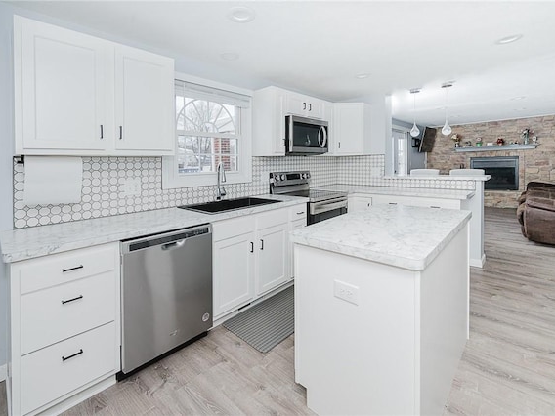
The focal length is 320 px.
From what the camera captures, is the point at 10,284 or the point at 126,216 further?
the point at 126,216

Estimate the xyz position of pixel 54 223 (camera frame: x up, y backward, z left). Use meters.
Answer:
(-0.10, -2.13, 1.47)

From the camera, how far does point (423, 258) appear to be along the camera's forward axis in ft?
3.97

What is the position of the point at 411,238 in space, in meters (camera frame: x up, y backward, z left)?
(-0.14, -1.51, -0.63)

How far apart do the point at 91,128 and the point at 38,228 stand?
0.71 meters

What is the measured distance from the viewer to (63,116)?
75.1 inches

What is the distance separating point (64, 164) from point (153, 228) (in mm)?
711

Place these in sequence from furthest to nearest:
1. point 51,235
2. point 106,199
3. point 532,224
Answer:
point 532,224
point 106,199
point 51,235

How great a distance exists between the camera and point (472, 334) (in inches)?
94.5

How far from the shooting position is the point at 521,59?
10.7ft

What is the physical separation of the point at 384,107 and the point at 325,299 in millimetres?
3882

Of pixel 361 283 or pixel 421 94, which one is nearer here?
pixel 361 283

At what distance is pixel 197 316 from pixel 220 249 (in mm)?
510

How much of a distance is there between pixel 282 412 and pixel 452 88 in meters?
4.72

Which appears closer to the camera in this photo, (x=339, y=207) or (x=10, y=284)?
(x=10, y=284)

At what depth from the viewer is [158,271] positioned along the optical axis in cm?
204

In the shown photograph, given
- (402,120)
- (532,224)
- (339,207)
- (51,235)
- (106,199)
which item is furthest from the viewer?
(402,120)

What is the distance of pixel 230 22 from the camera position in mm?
2279

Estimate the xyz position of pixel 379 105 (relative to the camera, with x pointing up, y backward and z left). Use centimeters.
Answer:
(149, -468, -149)

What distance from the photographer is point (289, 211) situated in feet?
10.4

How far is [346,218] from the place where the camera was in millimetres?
2059

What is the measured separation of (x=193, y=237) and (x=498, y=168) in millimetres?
9139

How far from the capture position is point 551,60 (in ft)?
11.1
